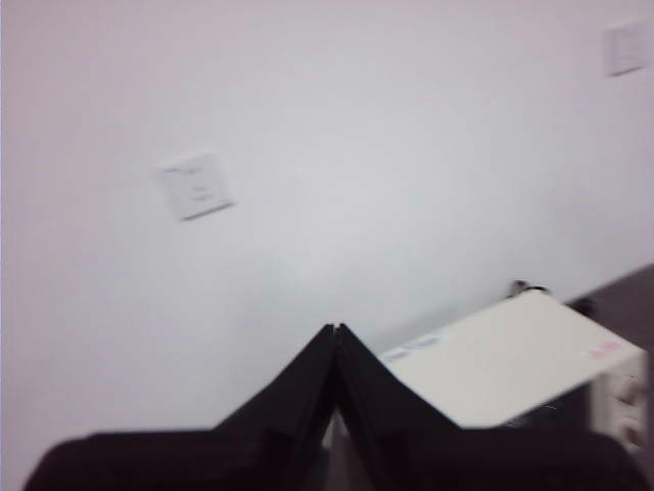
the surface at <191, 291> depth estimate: 77.0cm
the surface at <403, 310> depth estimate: 93.3cm
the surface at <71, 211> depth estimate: 67.0cm
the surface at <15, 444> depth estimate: 76.8cm
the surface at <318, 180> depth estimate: 77.6cm
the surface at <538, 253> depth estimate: 99.6cm
